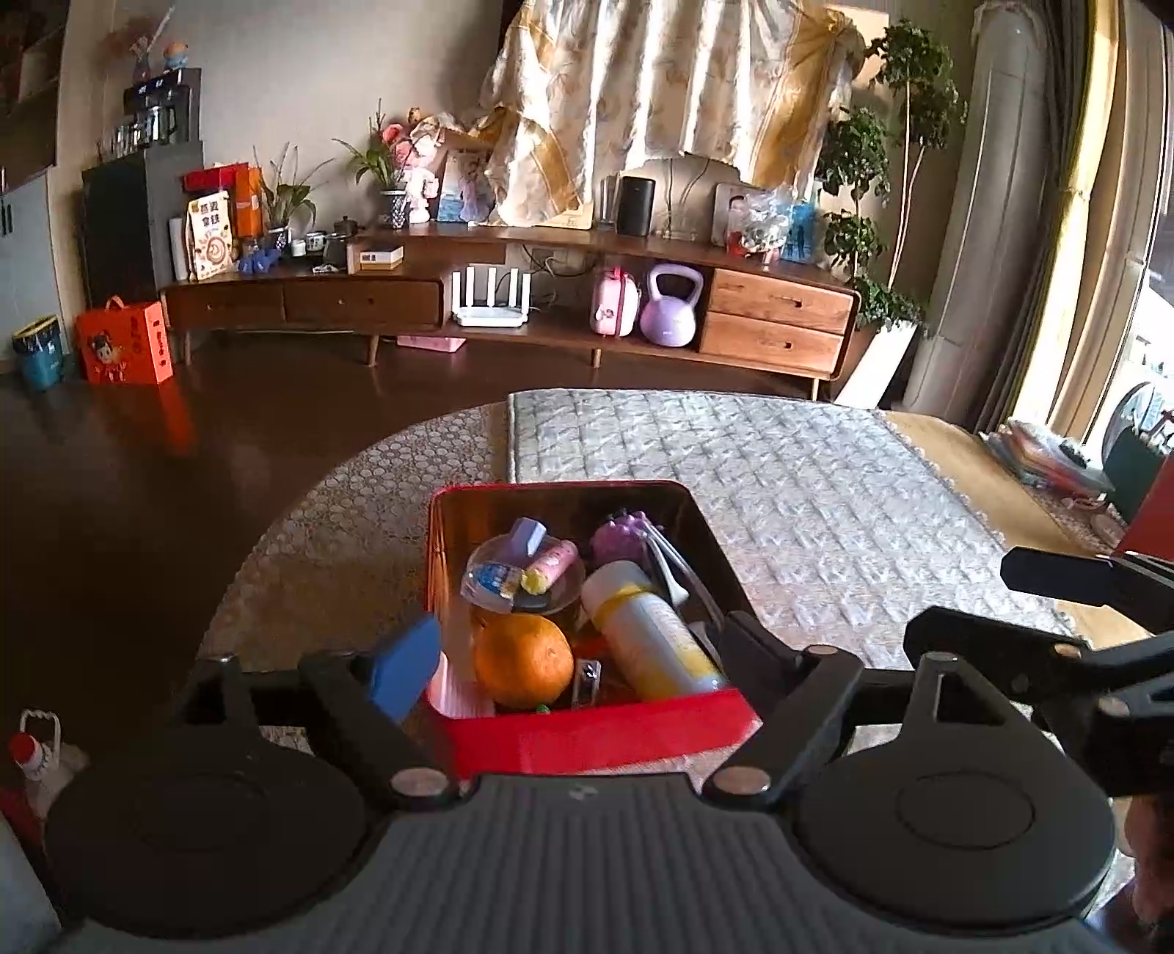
Give me the range from the camera to the red box located at (124, 346). I need it in metres. No need to be exact. Roughly 1.5 metres
Can you tell whether the lilac kettlebell is broader than 0.1 metres? (Y/N) Y
